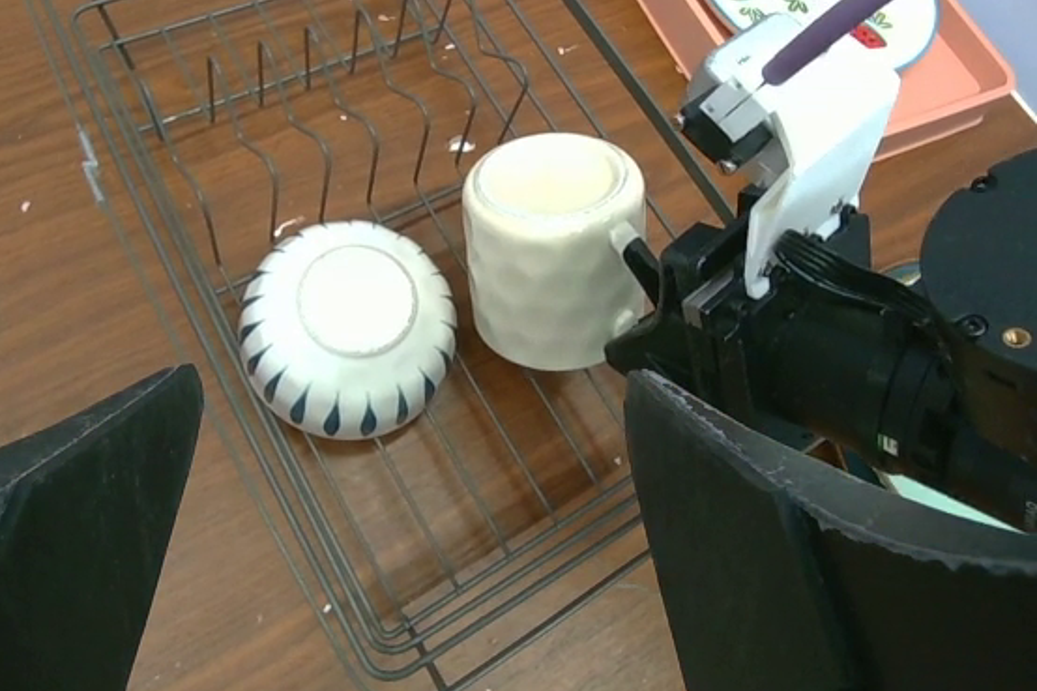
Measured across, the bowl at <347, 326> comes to 4.0 inches.
